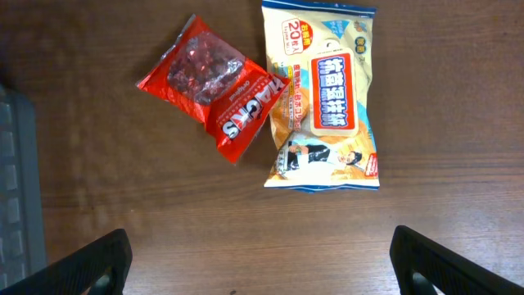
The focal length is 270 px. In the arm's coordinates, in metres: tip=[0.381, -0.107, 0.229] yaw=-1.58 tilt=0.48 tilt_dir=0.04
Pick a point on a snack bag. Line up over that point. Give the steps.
Snack bag: pixel (205, 77)
Going straight down, the gripper lands at: (265, 183)
Gap right in the picture ≈ -0.069 m
Gap up in the picture ≈ 0.117 m
Picture right, in the arm's axes = (cos(yaw), sin(yaw)) = (cos(-1.58), sin(-1.58)) = (-0.009, -1.000)
Picture up, in the arm's axes = (-sin(yaw), cos(yaw)) = (1.000, -0.009)
Move = gap right × picture right + gap up × picture up = -0.069 × (-0.009, -1.000) + 0.117 × (1.000, -0.009) = (0.118, 0.068) m
New position = tip + move = (0.381, -0.107) + (0.118, 0.068) = (0.499, -0.039) m
Distance to move = √(0.118² + 0.068²) = 0.136 m
Lined up before the move (within 0.02 m)? 0.136 ≥ 0.02, so no
